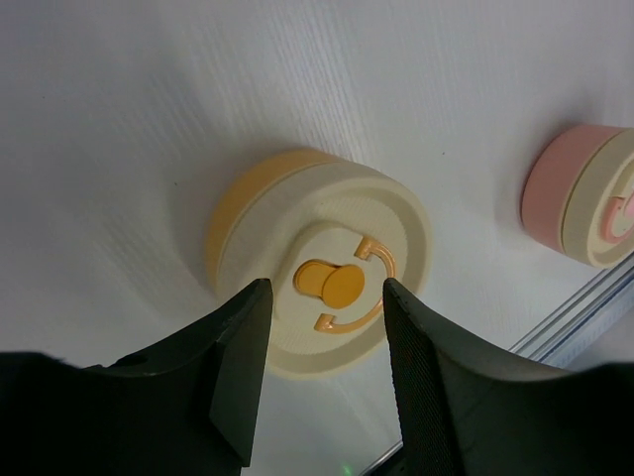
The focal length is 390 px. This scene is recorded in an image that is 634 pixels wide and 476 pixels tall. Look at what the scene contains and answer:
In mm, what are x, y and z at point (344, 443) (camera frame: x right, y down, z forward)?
(21, 192, 360)

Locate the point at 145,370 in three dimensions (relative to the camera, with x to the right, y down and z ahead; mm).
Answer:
(-30, 22, 64)

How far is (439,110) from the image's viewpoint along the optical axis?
0.259 metres

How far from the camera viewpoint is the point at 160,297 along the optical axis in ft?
0.707

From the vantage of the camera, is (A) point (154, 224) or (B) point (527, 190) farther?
(B) point (527, 190)

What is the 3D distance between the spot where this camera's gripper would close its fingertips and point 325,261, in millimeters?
34

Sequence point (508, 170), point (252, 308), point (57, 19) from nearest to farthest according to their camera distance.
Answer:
point (252, 308) < point (57, 19) < point (508, 170)

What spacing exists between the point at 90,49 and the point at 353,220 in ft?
0.437

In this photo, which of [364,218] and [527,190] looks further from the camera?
[527,190]

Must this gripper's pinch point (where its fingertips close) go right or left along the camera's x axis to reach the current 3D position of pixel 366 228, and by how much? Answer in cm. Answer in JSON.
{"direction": "right", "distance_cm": 2.1}

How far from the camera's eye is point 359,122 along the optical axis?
0.233 metres

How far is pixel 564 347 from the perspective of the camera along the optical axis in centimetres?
51.3

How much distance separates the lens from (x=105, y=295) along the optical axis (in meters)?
0.200

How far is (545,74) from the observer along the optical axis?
295mm

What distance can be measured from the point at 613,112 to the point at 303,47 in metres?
0.325

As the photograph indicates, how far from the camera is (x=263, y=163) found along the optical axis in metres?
0.209

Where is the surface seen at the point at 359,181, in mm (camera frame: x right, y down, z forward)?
(16, -25, 172)

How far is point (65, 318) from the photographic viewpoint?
19.5cm

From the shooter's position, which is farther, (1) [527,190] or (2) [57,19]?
(1) [527,190]

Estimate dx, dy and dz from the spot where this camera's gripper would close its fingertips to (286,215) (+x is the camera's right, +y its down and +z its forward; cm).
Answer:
(-1.6, -2.9, 1.4)

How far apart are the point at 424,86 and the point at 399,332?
7.26 inches

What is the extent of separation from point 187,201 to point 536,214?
285mm

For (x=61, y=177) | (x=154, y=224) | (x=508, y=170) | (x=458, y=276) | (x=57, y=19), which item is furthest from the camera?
(x=458, y=276)

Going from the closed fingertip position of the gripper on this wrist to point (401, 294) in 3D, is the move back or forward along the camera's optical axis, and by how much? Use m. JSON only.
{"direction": "back", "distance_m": 0.025}

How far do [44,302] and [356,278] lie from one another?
154 mm

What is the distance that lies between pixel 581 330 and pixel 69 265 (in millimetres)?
591

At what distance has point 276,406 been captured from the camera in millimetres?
295
